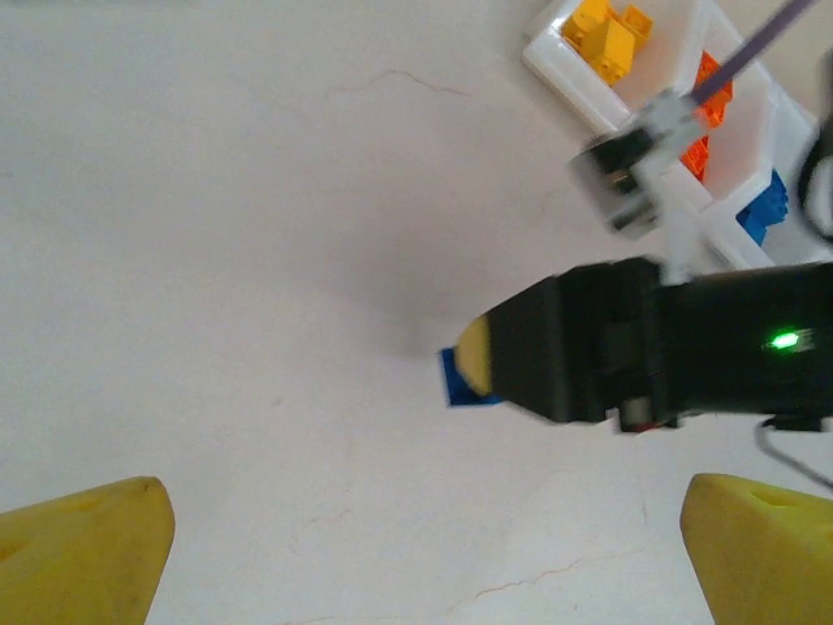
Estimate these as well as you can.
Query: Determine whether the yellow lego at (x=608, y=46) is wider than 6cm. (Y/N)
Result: N
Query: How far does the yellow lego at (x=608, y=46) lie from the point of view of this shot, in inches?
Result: about 16.3in
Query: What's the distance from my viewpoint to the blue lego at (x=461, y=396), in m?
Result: about 0.265m
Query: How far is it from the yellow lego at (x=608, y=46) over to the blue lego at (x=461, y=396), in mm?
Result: about 329mm
